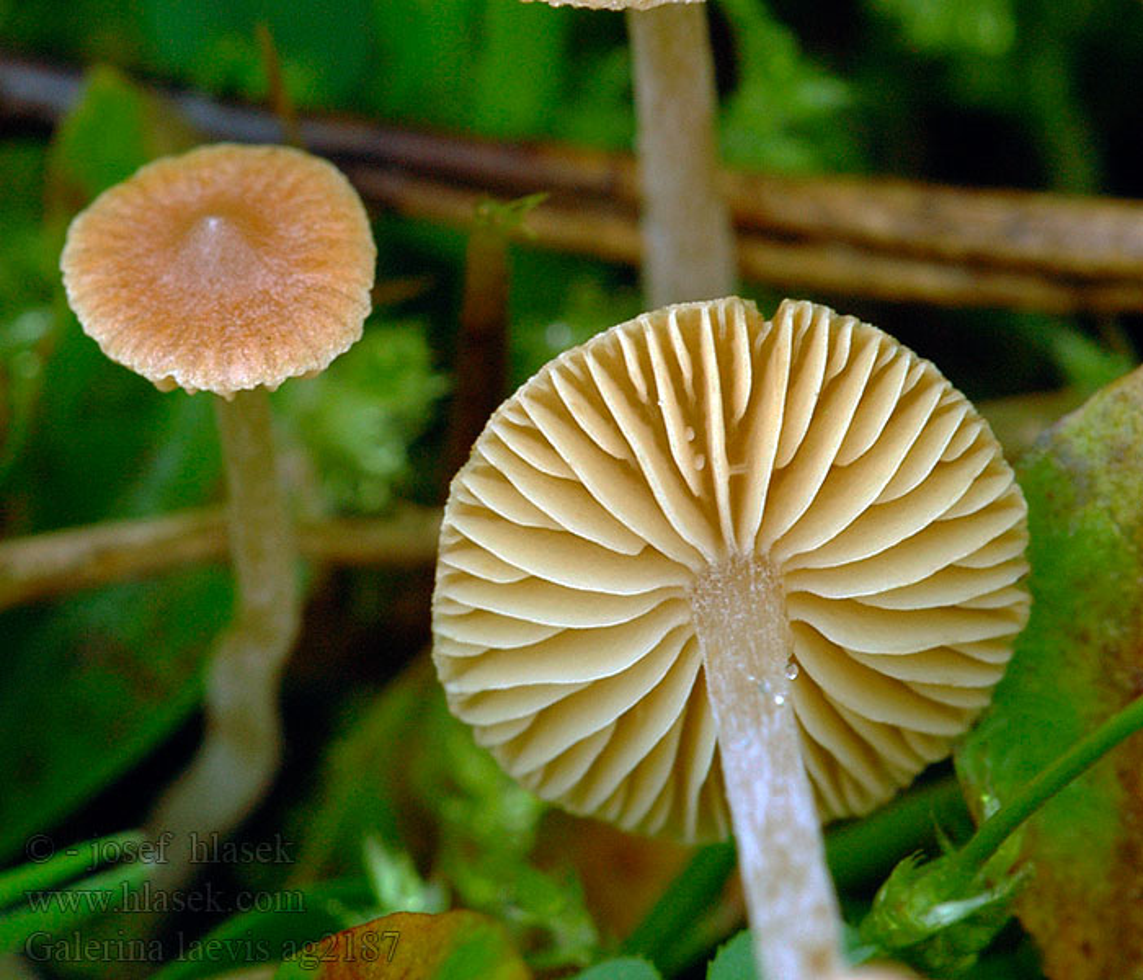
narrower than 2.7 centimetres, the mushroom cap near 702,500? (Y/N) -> Y.
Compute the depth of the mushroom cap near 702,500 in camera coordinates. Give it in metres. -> Roughly 0.054 metres.
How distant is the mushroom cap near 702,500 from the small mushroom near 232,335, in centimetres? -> Just about 1.4 centimetres.
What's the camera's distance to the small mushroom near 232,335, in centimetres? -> Around 5.4 centimetres.
